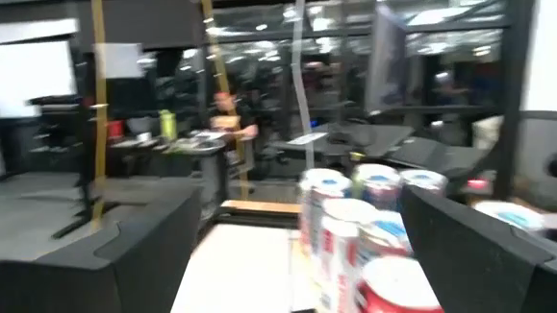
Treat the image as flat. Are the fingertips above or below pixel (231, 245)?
above
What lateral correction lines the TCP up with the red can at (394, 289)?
right 72 millimeters
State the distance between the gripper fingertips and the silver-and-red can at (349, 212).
233 millimeters
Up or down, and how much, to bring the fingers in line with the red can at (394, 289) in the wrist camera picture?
down 106 millimeters
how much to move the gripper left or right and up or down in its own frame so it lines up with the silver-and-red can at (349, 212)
right 72 millimeters, down 123 millimeters
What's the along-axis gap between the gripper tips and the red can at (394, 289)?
63 millimeters
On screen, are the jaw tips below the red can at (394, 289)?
no
